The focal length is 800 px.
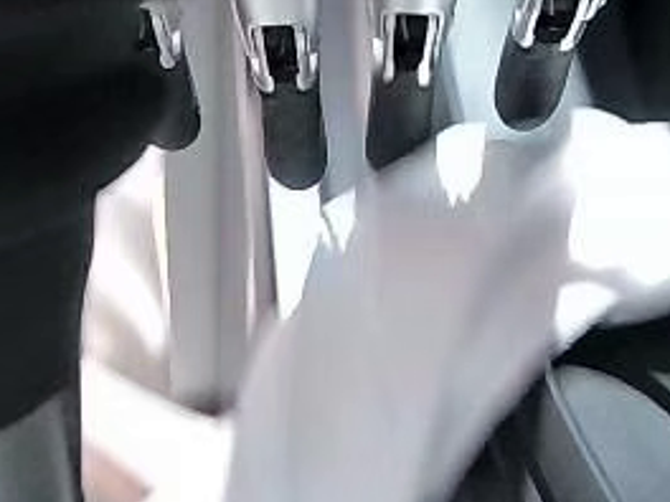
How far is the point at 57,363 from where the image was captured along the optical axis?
75 mm

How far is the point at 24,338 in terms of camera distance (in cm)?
7.0

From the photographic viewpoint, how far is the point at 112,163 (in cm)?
6.5

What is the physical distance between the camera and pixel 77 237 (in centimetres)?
6.9

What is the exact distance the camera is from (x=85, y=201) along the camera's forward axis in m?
0.066

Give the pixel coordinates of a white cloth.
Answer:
(394, 376)
